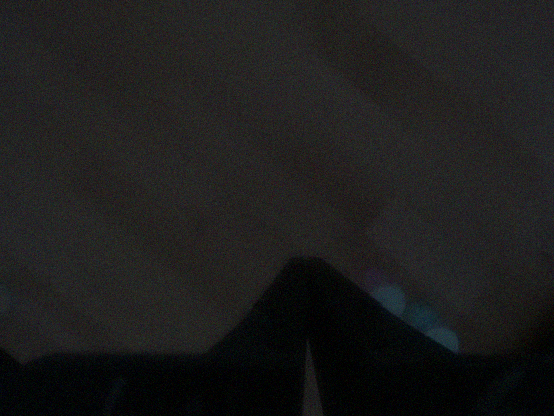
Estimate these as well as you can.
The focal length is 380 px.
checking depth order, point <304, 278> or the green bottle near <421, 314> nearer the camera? Point <304, 278> is nearer.
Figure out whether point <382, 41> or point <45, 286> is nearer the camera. Point <382, 41> is nearer the lens.
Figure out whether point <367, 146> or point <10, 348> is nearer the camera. Closer: point <367, 146>
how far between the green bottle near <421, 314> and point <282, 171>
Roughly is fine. Approximately 178 millimetres.
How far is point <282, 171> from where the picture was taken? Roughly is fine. Maybe 343 millimetres.
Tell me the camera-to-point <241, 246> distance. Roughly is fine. The depth is 358 millimetres.
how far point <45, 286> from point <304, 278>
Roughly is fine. Just about 398 millimetres.
